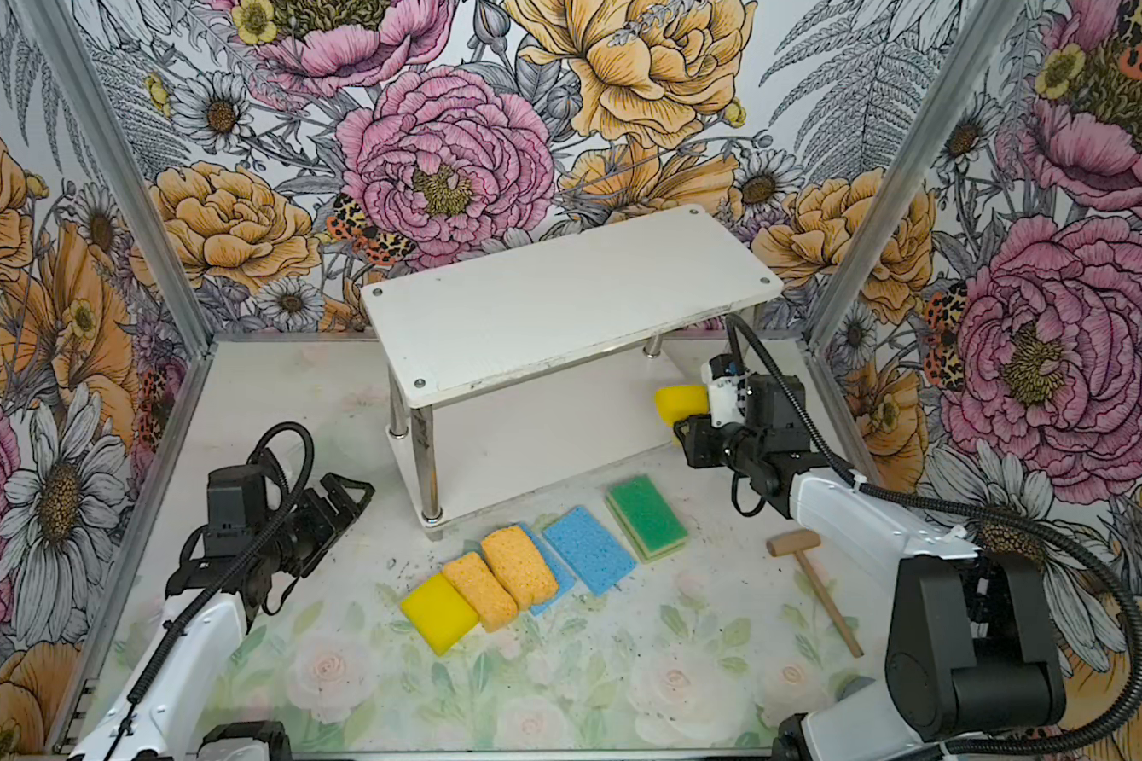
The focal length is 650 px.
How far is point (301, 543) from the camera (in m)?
0.738
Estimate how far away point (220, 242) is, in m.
1.127
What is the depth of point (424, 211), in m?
1.080
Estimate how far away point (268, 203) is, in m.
1.069
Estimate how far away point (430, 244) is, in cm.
113.3
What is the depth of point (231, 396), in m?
1.148
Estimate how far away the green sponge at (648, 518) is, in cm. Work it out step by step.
Edges: (626, 481), (671, 555)
Actual size ≈ 12.4 cm
Size in the image = √((671 − 626)² + (555 − 481)²) = 87 px
Distance from the camera = focal length × actual size / size in the image = 650 × 12.4 / 87 = 92.6 cm
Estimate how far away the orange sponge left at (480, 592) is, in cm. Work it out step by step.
Edges: (456, 558), (505, 626)
Actual size ≈ 11.4 cm
Size in the image = √((505 − 456)² + (626 − 558)²) = 84 px
Distance from the camera = focal length × actual size / size in the image = 650 × 11.4 / 84 = 88.2 cm
